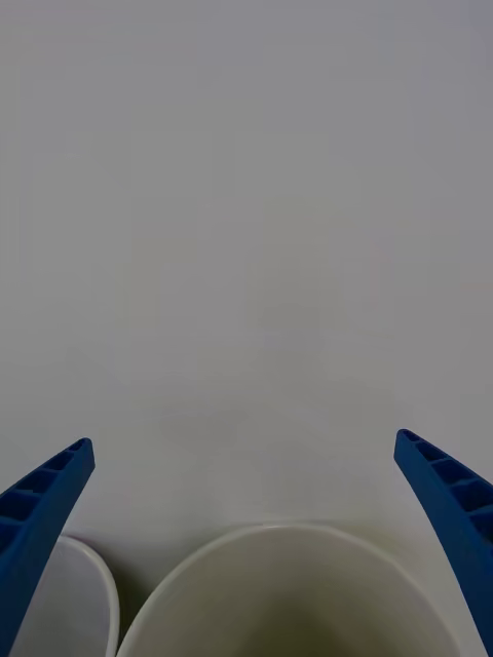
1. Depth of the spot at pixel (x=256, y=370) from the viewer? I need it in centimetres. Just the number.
26.8
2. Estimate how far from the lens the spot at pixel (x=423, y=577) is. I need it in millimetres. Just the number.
329
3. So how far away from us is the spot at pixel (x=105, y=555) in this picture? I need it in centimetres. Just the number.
33.6
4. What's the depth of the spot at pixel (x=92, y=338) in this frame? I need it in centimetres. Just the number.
27.0
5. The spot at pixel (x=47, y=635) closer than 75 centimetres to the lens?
Yep
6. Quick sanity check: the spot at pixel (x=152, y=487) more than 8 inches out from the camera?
Yep
